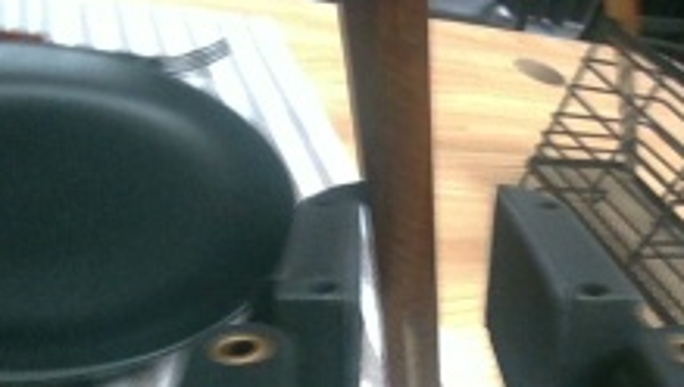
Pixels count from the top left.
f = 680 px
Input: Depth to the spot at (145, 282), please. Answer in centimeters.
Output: around 27 cm
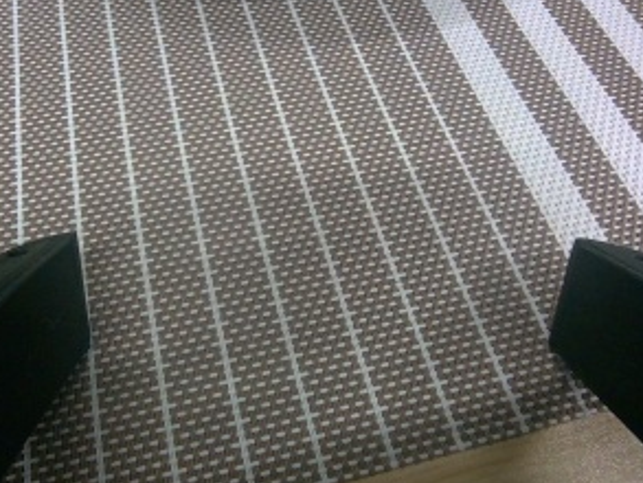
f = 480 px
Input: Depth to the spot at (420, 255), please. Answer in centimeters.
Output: around 11 cm
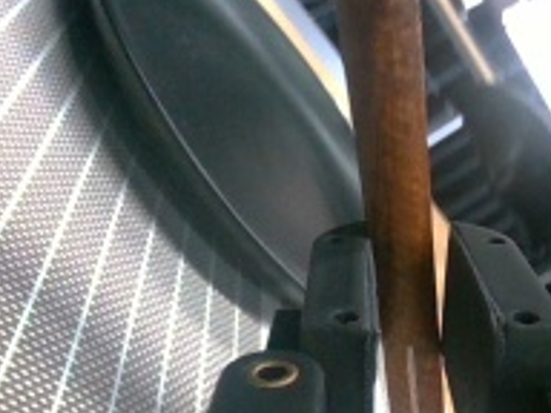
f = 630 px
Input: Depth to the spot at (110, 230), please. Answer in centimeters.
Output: around 18 cm
